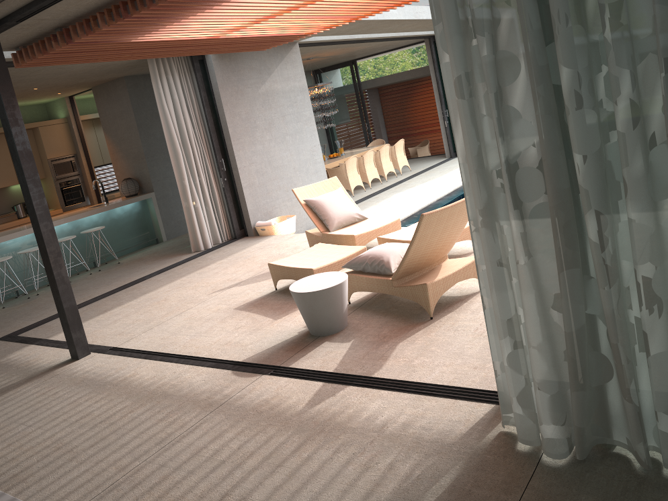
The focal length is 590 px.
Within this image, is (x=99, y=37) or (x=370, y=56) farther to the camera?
(x=370, y=56)

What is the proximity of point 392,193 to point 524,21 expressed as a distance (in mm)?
10254

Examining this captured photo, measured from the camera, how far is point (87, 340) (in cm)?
538

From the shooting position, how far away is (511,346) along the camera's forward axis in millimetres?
2667

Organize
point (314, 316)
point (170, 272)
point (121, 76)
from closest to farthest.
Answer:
1. point (314, 316)
2. point (170, 272)
3. point (121, 76)

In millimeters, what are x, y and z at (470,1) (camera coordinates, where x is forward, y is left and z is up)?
(2300, -544, 993)

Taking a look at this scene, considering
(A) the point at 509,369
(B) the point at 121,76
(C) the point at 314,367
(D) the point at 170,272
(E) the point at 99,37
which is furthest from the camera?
(B) the point at 121,76

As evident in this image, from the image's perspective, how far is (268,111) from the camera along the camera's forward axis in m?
9.68

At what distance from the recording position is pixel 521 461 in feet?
8.88

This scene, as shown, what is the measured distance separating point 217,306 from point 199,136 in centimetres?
381

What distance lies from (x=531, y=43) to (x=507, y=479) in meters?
1.79

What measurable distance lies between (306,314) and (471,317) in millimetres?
1242

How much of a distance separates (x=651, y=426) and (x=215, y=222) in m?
7.41

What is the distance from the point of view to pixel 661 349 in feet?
7.60

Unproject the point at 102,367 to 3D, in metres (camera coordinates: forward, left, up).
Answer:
(5.00, 1.91, -0.96)

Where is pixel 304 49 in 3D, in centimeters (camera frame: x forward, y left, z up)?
(1179, 61, 409)

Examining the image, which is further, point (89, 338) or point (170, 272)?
point (170, 272)

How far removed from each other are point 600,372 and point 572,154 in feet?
3.09

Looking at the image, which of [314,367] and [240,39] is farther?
[240,39]

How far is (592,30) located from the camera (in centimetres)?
218

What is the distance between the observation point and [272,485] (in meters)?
2.93

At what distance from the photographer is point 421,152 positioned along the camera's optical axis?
1942cm

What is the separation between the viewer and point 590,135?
7.13 ft
